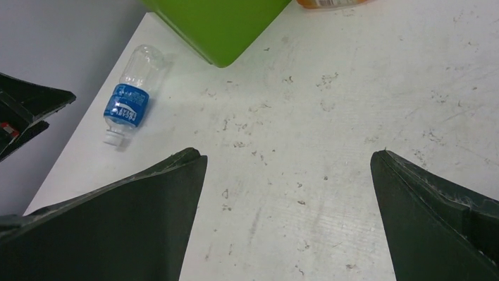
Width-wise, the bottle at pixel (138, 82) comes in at 0.06 meters.
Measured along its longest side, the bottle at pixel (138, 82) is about 0.21 meters.
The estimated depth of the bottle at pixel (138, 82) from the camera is 0.65 meters.
